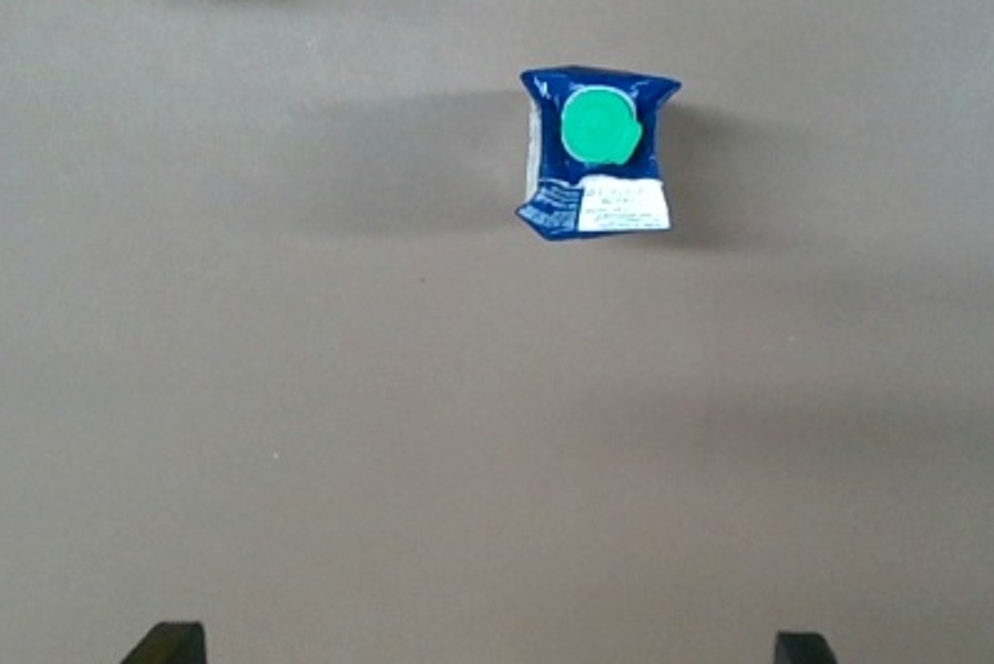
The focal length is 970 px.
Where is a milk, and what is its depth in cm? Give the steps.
Location: (602, 155)
Opposite edges: (595, 234), (601, 70)
Size in pixels = sqrt((601 - 595)^2 + (234 - 70)^2) = 164 px
True size: about 7.0 cm
Distance from the camera = focal length * true size / size in pixels = 970 * 7.0 / 164 = 41.4 cm
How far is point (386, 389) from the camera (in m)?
0.634
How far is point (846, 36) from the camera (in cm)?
58.7
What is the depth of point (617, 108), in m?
0.399
